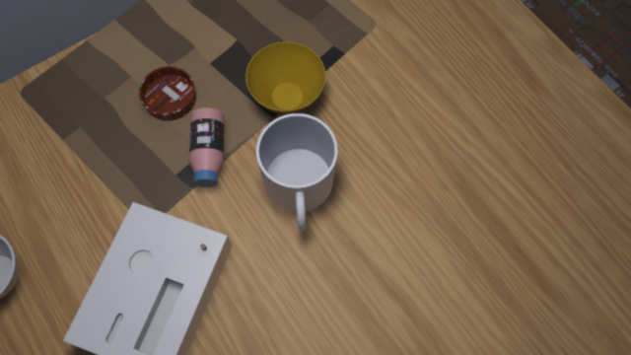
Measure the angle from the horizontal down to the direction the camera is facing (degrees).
69 deg
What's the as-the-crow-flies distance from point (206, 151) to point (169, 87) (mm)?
141mm
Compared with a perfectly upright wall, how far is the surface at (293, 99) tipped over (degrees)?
90 deg
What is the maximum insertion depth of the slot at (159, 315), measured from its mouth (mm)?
22mm
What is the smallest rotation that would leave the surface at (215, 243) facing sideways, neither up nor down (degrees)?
90 deg
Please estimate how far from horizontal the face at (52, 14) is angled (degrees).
90 deg
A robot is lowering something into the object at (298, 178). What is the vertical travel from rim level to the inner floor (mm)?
94mm
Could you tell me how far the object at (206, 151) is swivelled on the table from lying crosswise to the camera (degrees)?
87 deg
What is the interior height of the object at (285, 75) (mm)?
54mm
